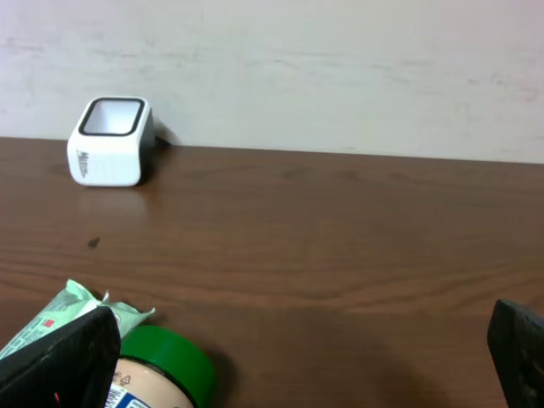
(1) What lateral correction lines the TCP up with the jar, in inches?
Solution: That's 2.7 in to the left.
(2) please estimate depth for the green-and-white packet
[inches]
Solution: That's 11.2 in.
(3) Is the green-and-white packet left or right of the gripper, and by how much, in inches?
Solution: Around 6.9 in to the left.
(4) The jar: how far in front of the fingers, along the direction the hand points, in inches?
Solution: Close to 2.6 in.
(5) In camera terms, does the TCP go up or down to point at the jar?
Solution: Should be down.
